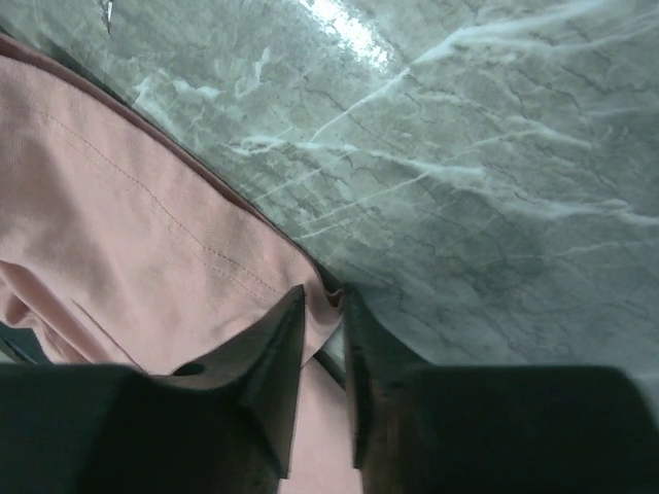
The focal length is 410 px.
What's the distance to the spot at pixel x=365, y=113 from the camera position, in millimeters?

Roughly 109 millimeters from the viewpoint.

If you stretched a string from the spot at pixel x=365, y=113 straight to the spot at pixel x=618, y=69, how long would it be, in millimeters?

Estimated: 57 millimeters.

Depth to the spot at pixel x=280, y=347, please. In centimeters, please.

9.9 centimeters from the camera.

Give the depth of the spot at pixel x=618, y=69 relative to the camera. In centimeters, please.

Roughly 8.1 centimeters from the viewpoint.

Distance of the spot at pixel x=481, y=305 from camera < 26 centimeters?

yes

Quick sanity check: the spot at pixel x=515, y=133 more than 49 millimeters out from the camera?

yes

